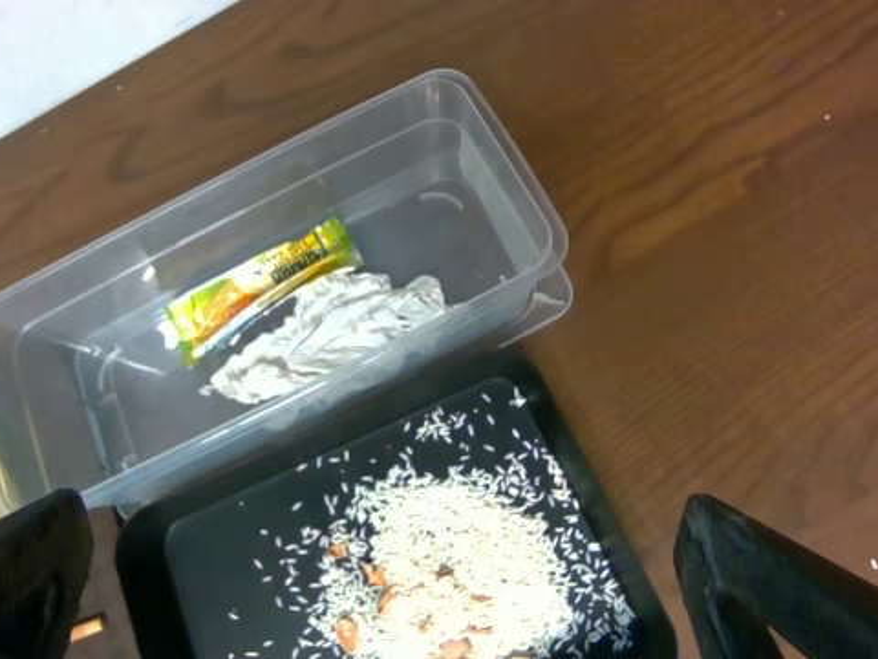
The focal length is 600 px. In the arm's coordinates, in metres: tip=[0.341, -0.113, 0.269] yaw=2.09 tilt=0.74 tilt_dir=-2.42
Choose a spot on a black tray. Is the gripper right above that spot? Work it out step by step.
Black tray: at (191, 546)
Spot straight below the gripper: (462, 518)
Gap right in the picture ≈ -0.171 m
Gap up in the picture ≈ -0.019 m
Picture right, in the arm's axes = (cos(yaw), sin(yaw)) = (cos(2.09), sin(2.09)) = (-0.496, 0.868)
Picture up, in the arm's axes = (-sin(yaw), cos(yaw)) = (-0.868, -0.496)
Move = gap right · picture right + gap up · picture up = -0.171 · (-0.496, 0.868) + (-0.019) · (-0.868, -0.496) = (0.101, -0.139) m
Target = tip + move = (0.341, -0.113) + (0.101, -0.139) = (0.442, -0.252) m
Length of the move = √(0.101² + (-0.139)²) = 0.172 m
Lined up (within 0.02 m)? 0.172 ≥ 0.02, so no
